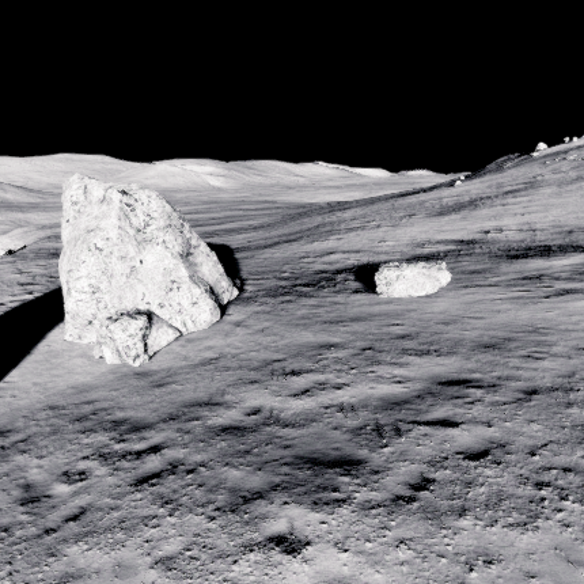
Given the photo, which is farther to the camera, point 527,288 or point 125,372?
point 527,288

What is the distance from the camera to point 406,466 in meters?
7.12

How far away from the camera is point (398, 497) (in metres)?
6.40

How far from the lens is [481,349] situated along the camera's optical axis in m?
11.8

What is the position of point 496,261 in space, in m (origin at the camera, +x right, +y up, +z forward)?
(9.37, 1.28, 21.60)

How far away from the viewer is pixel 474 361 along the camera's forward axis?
36.2 ft

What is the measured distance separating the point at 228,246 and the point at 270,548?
3748 centimetres

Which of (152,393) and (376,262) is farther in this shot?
(376,262)

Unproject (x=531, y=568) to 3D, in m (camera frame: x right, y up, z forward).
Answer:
(2.86, -3.33, 5.20)

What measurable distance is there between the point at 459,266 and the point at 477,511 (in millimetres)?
16609

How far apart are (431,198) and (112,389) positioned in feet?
138

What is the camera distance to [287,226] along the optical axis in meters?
50.1

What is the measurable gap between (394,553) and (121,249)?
1223cm

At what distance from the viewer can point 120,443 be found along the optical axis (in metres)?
9.08

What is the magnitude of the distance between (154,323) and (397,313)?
8308 mm

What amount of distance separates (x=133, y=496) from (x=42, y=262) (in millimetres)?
40004

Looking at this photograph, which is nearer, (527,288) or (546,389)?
(546,389)

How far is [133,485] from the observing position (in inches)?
297

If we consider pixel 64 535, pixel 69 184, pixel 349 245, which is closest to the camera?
pixel 64 535

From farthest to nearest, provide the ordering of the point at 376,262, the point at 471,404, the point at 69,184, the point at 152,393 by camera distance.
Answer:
the point at 376,262
the point at 69,184
the point at 152,393
the point at 471,404

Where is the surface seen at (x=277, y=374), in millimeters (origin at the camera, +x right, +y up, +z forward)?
(-415, -2221, 11443)

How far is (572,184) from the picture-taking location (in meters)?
40.9

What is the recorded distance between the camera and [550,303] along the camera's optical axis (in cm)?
1508
